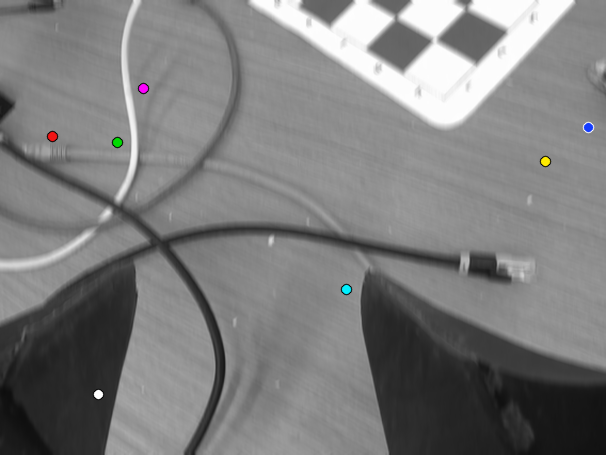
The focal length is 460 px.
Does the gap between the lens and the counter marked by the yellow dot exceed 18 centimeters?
Yes

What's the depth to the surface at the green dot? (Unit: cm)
Approximately 37.0 centimeters

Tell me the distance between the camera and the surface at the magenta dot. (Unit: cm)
Approximately 38.4 centimeters

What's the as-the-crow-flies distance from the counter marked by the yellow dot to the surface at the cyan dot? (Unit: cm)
Approximately 15.8 centimeters

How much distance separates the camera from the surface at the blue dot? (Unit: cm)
Approximately 33.2 centimeters

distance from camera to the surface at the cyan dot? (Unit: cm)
Approximately 31.4 centimeters

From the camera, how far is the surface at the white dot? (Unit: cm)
Approximately 11.1 centimeters

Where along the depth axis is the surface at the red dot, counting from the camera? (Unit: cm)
Approximately 37.9 centimeters

